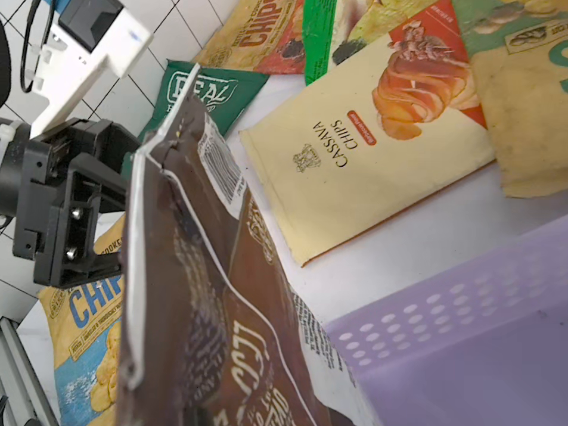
Q: Which one is closer up, pixel column 480, row 160 or pixel column 75, row 242?
a. pixel column 75, row 242
b. pixel column 480, row 160
A: a. pixel column 75, row 242
Q: Measured from the camera, is pixel column 126, row 19 farther than pixel column 414, row 18?
a. No
b. Yes
A: a. No
Q: Quick one: depth of pixel column 3, row 176?
a. 287 millimetres
b. 144 millimetres
c. 203 millimetres
A: c. 203 millimetres
Q: Give an estimate of the distance between pixel column 75, row 242 and pixel column 376, row 253.
a. 278 millimetres
b. 439 millimetres
A: a. 278 millimetres
